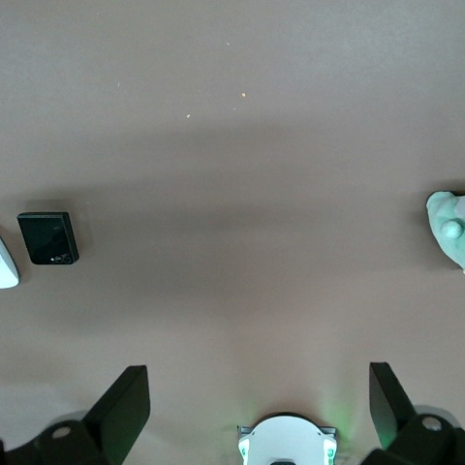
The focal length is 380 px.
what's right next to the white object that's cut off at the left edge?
a small squarish black device
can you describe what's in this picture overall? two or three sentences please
it's a view of a plain greyish surface with a small squarish black device and part of a white object on the left, and a pale teal object cut off at the right edge. two dark gripper fingers come in from the bottom corners, with a rounded white thing with glowing green parts between them. most of the surface is empty apart from a few tiny specks.
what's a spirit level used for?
it's used to check whether a surface is perfectly horizontal or vertical.
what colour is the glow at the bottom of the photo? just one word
green
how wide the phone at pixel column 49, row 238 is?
around 3.0 inches
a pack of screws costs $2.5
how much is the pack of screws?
the pack of screws costs $2.5.
